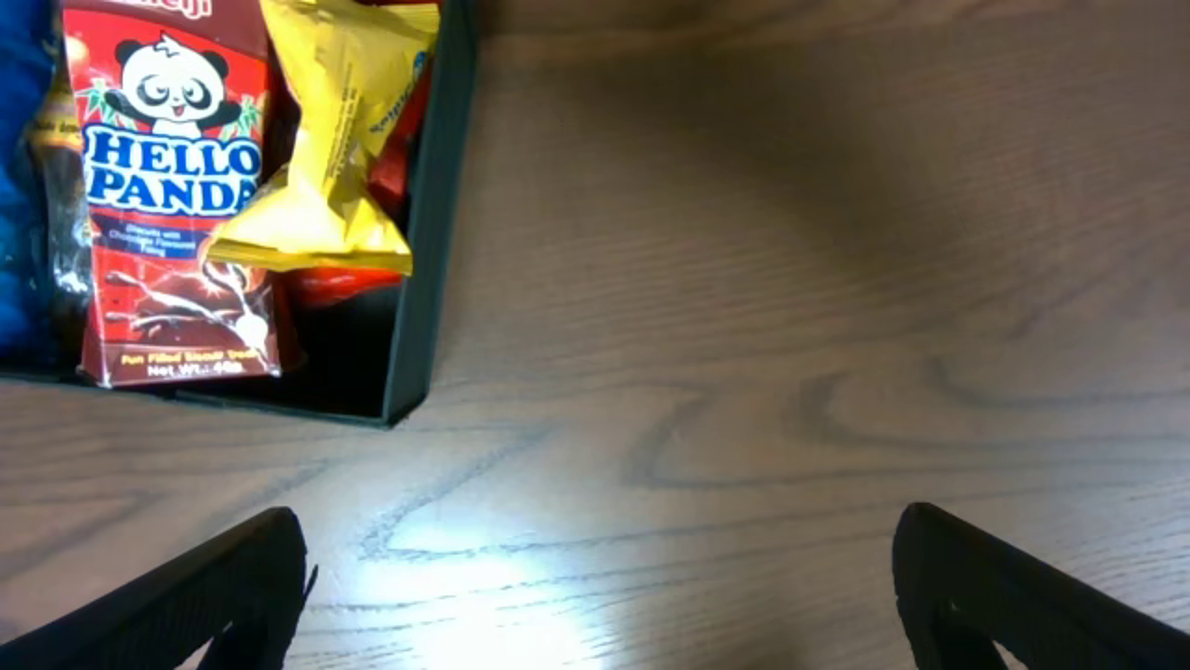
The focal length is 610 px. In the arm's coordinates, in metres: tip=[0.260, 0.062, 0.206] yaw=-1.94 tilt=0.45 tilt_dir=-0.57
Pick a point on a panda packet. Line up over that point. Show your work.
Panda packet: pixel (168, 56)
Where the gripper would land: (549, 406)
Gap right in the image ~ -0.133 m
Gap up in the image ~ 0.128 m
Image right, in the arm's axes = (cos(yaw), sin(yaw)) = (cos(-1.94), sin(-1.94)) = (-0.361, -0.933)
Image up, in the arm's axes = (-sin(yaw), cos(yaw)) = (0.933, -0.361)
Move = gap right * image right + gap up * image up = -0.133 * (-0.361, -0.933) + 0.128 * (0.933, -0.361) = (0.167, 0.078) m
Goal = tip + move = (0.260, 0.062) + (0.167, 0.078) = (0.427, 0.140) m
Length of the move = sqrt(0.167**2 + 0.078**2) = 0.184 m
Lined up before the move (within 0.02 m)? 0.184 >= 0.02, so no
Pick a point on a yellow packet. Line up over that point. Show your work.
Yellow packet: pixel (354, 47)
Where the gripper would land: (549, 406)
Gap right in the image ~ -0.073 m
Gap up in the image ~ 0.135 m
Image right, in the arm's axes = (cos(yaw), sin(yaw)) = (cos(-1.94), sin(-1.94)) = (-0.361, -0.933)
Image up, in the arm's axes = (-sin(yaw), cos(yaw)) = (0.933, -0.361)
Move = gap right * image right + gap up * image up = -0.073 * (-0.361, -0.933) + 0.135 * (0.933, -0.361) = (0.152, 0.019) m
Goal = tip + move = (0.260, 0.062) + (0.152, 0.019) = (0.412, 0.081) m
Length of the move = sqrt(0.152**2 + 0.019**2) = 0.153 m
Lined up before the move (within 0.02 m)? 0.153 >= 0.02, so no
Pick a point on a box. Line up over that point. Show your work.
Box: pixel (361, 384)
Where the gripper would land: (549, 406)
Gap right in the image ~ -0.094 m
Gap up in the image ~ 0.011 m
Image right, in the arm's axes = (cos(yaw), sin(yaw)) = (cos(-1.94), sin(-1.94)) = (-0.361, -0.933)
Image up, in the arm's axes = (-sin(yaw), cos(yaw)) = (0.933, -0.361)
Move = gap right * image right + gap up * image up = -0.094 * (-0.361, -0.933) + 0.011 * (0.933, -0.361) = (0.044, 0.084) m
Goal = tip + move = (0.260, 0.062) + (0.044, 0.084) = (0.304, 0.146) m
Length of the move = sqrt(0.044**2 + 0.084**2) = 0.095 m
Lined up before the move (within 0.02 m)? 0.095 >= 0.02, so no
